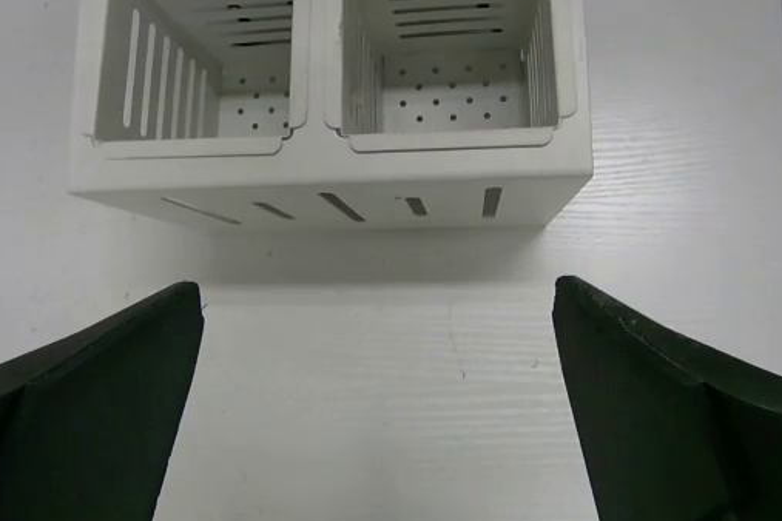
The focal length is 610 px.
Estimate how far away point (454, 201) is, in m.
0.247
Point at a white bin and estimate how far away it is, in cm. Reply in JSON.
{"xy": [352, 63], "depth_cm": 23.8}
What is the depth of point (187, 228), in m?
0.350
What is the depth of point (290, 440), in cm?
32.4
